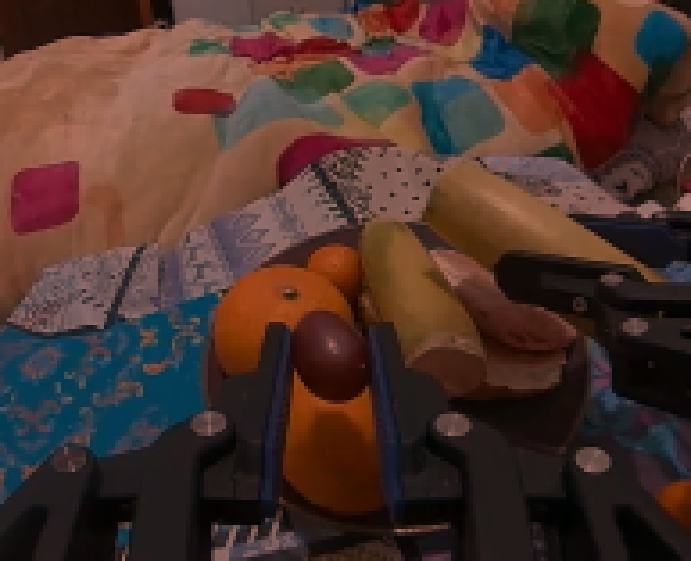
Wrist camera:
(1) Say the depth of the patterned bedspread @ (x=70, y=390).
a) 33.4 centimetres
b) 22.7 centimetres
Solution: b
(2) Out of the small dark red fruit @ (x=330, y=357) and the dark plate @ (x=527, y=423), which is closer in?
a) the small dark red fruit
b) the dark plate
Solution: a
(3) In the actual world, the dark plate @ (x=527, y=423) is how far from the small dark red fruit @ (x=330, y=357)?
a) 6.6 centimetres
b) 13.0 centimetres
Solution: b
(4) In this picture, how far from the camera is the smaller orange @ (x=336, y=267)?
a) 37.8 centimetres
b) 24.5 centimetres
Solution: b
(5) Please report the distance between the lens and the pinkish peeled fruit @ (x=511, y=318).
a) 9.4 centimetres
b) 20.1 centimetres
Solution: b
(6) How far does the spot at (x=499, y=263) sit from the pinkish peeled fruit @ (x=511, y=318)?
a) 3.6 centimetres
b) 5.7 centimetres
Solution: b
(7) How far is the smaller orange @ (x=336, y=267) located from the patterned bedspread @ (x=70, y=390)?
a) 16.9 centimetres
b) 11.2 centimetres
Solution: a
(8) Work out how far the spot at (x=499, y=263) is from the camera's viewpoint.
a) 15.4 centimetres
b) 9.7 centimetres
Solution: a
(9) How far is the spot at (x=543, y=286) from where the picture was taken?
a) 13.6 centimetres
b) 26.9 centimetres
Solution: a
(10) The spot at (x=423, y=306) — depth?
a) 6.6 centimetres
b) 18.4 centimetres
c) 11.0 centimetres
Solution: b
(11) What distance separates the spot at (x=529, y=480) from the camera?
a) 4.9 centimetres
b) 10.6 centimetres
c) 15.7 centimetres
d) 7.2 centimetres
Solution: d
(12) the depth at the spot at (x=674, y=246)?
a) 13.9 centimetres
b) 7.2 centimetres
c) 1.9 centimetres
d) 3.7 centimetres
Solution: a
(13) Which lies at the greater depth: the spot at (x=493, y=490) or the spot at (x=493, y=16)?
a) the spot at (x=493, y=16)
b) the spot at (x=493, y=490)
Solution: a
